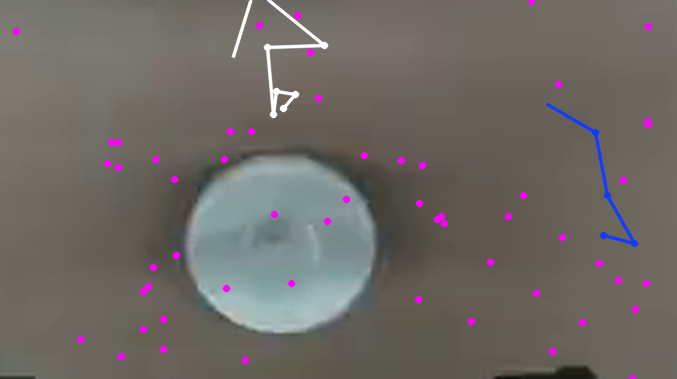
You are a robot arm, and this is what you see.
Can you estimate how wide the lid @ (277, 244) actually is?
Roughly 6.3 cm
